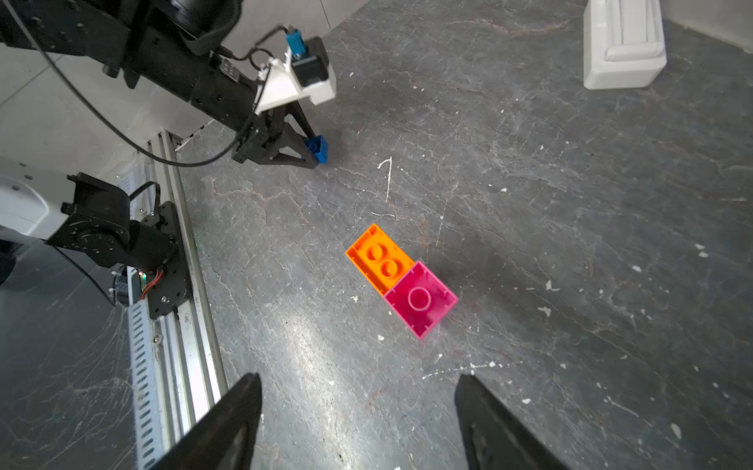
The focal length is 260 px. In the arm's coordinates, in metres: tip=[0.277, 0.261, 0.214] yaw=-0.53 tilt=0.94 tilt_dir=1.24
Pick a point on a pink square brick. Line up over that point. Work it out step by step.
Pink square brick: at (419, 297)
Going straight down, the gripper lands at: (418, 377)
Offset right in the image ≈ 0.018 m
Offset up in the image ≈ 0.042 m
Image right, in the arm's axes = (cos(yaw), sin(yaw)) = (cos(-0.53), sin(-0.53)) = (0.863, -0.506)
Image up, in the arm's axes = (-sin(yaw), cos(yaw)) = (0.506, 0.863)
Move = offset right * image right + offset up * image up = 0.018 * (0.863, -0.506) + 0.042 * (0.506, 0.863) = (0.037, 0.027) m
Goal = tip + move = (0.277, 0.261) + (0.037, 0.027) = (0.314, 0.288) m
Distance to move = sqrt(0.037^2 + 0.027^2) = 0.046 m
Already lined up (within 0.02 m)? 0.046 >= 0.02, so no
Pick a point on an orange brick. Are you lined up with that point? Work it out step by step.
Orange brick: at (380, 260)
Going straight down, the gripper lands at: (418, 377)
Offset right in the image ≈ -0.009 m
Offset up in the image ≈ 0.072 m
Image right, in the arm's axes = (cos(yaw), sin(yaw)) = (cos(-0.53), sin(-0.53)) = (0.863, -0.506)
Image up, in the arm's axes = (-sin(yaw), cos(yaw)) = (0.506, 0.863)
Move = offset right * image right + offset up * image up = -0.009 * (0.863, -0.506) + 0.072 * (0.506, 0.863) = (0.029, 0.067) m
Goal = tip + move = (0.277, 0.261) + (0.029, 0.067) = (0.306, 0.328) m
Distance to move = sqrt(0.029^2 + 0.067^2) = 0.073 m
Lined up (within 0.02 m)? 0.073 >= 0.02, so no
